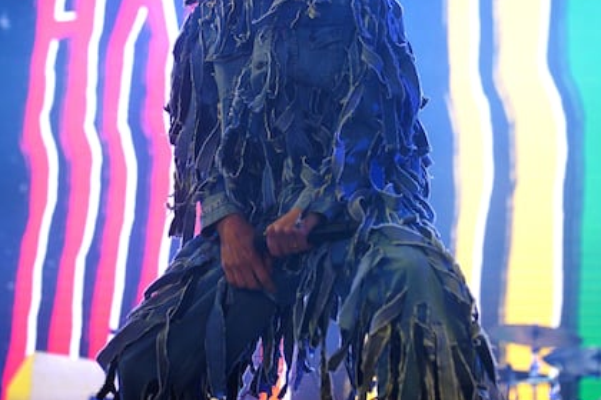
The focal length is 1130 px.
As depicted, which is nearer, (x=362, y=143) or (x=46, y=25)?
(x=362, y=143)

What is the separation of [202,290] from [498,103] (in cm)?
436

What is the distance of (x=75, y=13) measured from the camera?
718 centimetres

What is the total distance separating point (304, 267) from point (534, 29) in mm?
4515

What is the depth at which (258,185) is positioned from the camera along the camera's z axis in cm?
233

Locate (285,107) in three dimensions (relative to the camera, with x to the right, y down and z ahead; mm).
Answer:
(-30, -189, 2302)

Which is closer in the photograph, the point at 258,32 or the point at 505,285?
the point at 258,32

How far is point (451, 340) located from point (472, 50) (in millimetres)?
4652

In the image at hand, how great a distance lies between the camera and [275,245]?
7.03 feet

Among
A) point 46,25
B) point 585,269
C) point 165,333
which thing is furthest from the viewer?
point 46,25

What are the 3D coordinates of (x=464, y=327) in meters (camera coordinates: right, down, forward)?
(0.29, 0.23, 1.99)

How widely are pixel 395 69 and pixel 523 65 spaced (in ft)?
13.8

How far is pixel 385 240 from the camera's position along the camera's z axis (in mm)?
2079

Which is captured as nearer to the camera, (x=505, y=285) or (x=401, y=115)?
(x=401, y=115)

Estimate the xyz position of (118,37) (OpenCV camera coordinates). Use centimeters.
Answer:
(-114, -102, 709)

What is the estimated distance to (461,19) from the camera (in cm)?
645

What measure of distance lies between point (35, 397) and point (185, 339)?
4.16 meters

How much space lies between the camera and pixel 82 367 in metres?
6.16

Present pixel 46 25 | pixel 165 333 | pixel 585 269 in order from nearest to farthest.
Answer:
pixel 165 333
pixel 585 269
pixel 46 25

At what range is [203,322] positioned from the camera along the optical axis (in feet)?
7.11

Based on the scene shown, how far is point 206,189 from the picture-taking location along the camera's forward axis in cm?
231

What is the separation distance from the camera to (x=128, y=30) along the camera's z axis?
7078 millimetres

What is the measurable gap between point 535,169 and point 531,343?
1.00m
